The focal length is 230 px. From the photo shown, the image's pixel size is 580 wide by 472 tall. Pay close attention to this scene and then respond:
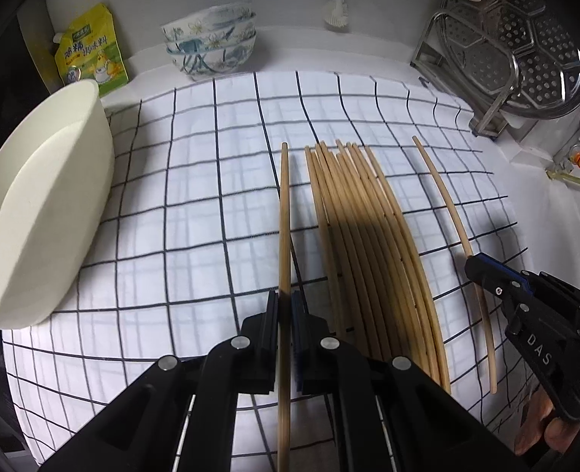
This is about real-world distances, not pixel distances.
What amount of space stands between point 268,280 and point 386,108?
0.803ft

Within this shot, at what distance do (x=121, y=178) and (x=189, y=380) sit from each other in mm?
202

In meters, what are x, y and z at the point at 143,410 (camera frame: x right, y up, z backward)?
(-0.042, -0.050, -0.043)

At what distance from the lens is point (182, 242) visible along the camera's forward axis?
159mm

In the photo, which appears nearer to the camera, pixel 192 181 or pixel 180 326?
pixel 180 326

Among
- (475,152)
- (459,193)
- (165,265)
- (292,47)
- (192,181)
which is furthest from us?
(292,47)

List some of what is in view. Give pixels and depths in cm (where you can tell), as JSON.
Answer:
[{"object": "single chopstick", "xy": [285, 220], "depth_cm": 15.4}, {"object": "big cream basin", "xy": [45, 212]}, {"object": "checked cloth", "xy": [208, 220], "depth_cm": 16.8}, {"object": "yellow-green pouch", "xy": [91, 54]}]

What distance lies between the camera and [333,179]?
189 millimetres

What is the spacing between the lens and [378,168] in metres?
0.20

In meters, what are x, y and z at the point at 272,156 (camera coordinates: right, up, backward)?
(-0.015, 0.069, -0.196)

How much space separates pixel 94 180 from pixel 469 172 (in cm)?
38.8

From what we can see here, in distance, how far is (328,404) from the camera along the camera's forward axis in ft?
0.41

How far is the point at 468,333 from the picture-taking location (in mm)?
147

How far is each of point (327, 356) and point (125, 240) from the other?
17.2 cm

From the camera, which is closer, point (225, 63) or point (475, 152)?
point (225, 63)

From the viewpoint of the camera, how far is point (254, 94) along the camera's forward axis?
21.9 centimetres

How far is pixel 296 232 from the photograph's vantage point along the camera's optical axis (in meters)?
0.17

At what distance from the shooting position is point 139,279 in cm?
14.5
